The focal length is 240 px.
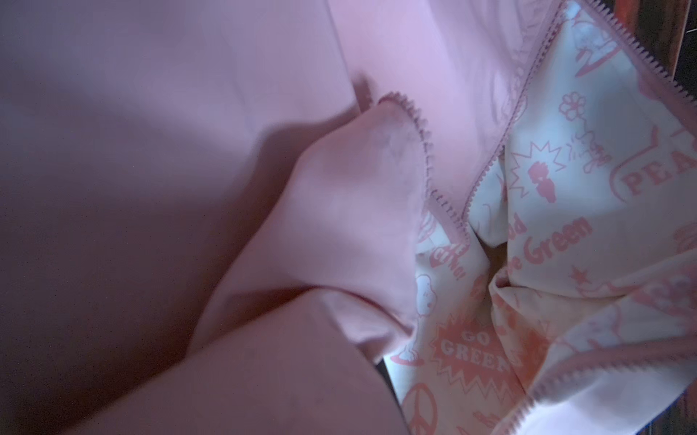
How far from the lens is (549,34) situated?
5.18 inches

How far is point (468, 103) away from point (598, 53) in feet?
0.254

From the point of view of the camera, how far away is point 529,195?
160 millimetres

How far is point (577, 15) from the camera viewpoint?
131mm

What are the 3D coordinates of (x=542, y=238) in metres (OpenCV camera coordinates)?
(0.113, 0.009, 0.152)

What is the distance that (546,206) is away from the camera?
0.151 meters

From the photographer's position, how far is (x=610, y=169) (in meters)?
0.135

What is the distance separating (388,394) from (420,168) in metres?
0.064

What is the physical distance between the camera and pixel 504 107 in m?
0.137

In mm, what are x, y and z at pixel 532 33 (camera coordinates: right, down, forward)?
(91, -94, 130)

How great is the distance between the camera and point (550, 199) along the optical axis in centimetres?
15.2

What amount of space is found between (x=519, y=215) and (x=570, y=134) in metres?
0.051

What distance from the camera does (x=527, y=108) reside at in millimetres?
147

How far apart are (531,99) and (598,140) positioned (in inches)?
1.63

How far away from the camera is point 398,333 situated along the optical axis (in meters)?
0.081

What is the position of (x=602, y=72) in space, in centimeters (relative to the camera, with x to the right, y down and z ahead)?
(13.2, -7.6, 13.3)
